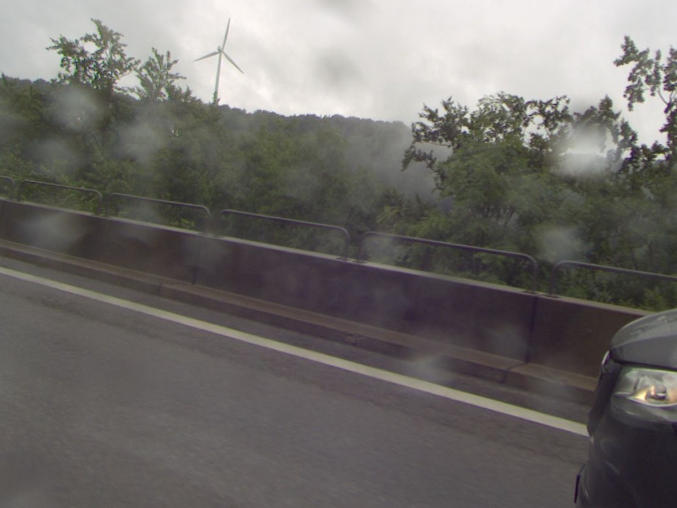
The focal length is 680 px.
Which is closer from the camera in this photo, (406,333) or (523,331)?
(523,331)

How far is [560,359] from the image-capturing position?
6.98 m

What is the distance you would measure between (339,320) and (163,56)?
63.9 feet

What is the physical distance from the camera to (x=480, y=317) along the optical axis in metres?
7.53

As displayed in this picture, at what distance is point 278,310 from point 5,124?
1975 cm

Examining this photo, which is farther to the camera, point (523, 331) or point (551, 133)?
point (551, 133)

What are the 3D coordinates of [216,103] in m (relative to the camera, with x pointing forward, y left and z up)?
(27.89, 5.01, 6.01)

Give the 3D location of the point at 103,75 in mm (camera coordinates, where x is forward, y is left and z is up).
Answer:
(25252, 8743, 6413)

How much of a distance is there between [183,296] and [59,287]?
161 cm

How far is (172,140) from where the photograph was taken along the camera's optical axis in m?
23.7

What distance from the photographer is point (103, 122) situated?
2487 cm

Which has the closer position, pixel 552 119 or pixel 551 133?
pixel 552 119

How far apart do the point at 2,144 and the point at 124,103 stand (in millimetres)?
5750

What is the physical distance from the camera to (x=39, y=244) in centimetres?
1198

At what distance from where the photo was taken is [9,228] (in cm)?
1262

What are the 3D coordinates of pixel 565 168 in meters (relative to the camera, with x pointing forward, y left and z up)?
(17.17, -5.88, 2.14)

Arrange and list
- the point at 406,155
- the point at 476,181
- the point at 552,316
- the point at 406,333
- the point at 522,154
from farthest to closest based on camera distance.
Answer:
1. the point at 406,155
2. the point at 522,154
3. the point at 476,181
4. the point at 406,333
5. the point at 552,316

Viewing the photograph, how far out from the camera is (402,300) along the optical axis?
8.07 meters

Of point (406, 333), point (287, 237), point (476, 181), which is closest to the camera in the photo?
point (406, 333)

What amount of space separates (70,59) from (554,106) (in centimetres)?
1758

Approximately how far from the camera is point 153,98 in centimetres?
2499

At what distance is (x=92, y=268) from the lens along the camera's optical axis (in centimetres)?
1024

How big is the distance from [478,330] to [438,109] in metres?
11.0
